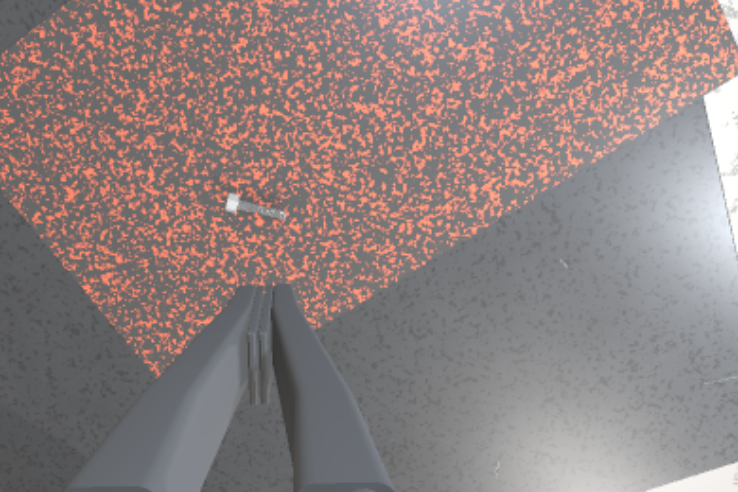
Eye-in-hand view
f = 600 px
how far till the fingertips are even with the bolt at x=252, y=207 28.4 centimeters.
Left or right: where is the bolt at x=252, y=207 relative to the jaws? Left.
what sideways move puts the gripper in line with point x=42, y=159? Left 18.4 centimeters.
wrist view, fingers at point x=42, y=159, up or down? Up.
